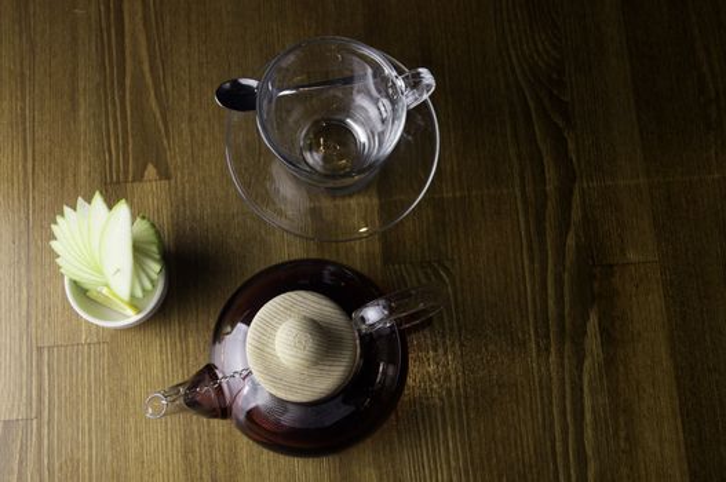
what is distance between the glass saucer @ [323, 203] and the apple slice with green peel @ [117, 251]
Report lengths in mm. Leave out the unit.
149
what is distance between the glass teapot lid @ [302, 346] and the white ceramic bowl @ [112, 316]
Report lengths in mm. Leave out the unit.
223
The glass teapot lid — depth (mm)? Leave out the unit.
699
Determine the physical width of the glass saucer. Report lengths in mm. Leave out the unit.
141
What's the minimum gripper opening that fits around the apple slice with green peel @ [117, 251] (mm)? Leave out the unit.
23
